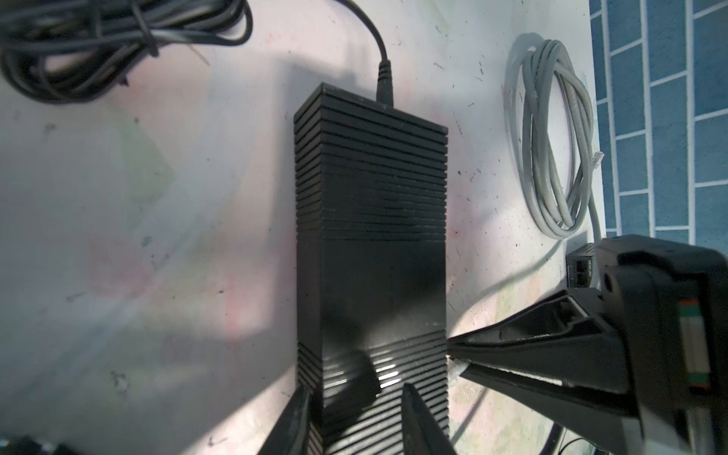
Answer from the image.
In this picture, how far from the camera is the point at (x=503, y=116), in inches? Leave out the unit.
8.7
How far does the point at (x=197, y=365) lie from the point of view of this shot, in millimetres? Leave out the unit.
90
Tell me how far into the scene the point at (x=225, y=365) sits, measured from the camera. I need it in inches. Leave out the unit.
3.7
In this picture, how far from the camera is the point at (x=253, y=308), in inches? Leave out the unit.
4.0
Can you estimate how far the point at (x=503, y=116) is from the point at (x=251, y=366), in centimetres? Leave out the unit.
25.5
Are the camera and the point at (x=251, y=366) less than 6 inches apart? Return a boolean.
True
